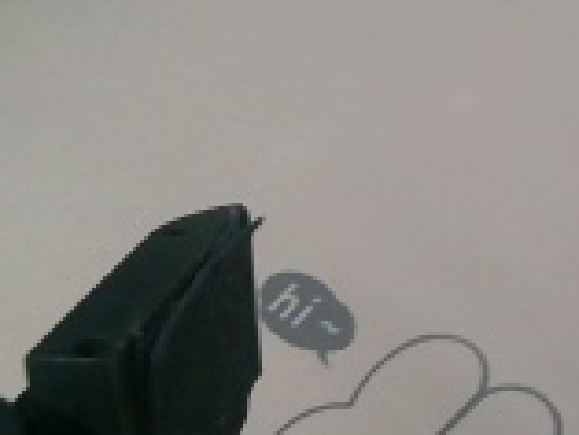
(1) Between the surface at (499, 381) and the surface at (547, 329), what's the distance, in centimetres? Format: JSON
Solution: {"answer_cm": 1.8}
(2) Between the surface at (333, 234) and the surface at (521, 399), what's the distance, in centimetres? Format: JSON
Solution: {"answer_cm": 7.3}
(3) Between the surface at (256, 189) and the surface at (145, 42), what's the distance, in centimetres? Format: JSON
Solution: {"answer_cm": 9.6}
(4) Hey, which is nearer the camera, the surface at (547, 329) or the surface at (145, 42)? Format: JSON
Solution: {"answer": "surface at (547, 329)"}
(5) Camera distance of the surface at (499, 381), in centimetres? Format: JSON
Solution: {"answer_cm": 18.1}
(6) the surface at (521, 399) further from lens than the surface at (370, 60)
Format: JSON
Solution: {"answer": false}
(7) Looking at this photo, what's the depth of the surface at (333, 234), in centimetres? Format: JSON
Solution: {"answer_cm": 22.5}
